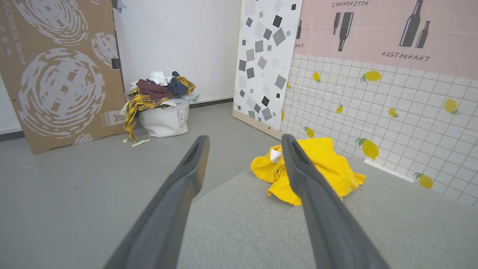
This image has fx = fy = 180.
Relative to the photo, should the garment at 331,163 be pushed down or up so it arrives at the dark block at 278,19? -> Up.
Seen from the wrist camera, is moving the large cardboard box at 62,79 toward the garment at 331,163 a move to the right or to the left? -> Right.
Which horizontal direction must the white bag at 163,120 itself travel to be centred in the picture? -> Right.
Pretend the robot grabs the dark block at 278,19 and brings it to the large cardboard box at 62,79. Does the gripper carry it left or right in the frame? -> Left.
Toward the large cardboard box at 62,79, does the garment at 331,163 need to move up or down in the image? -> Up.
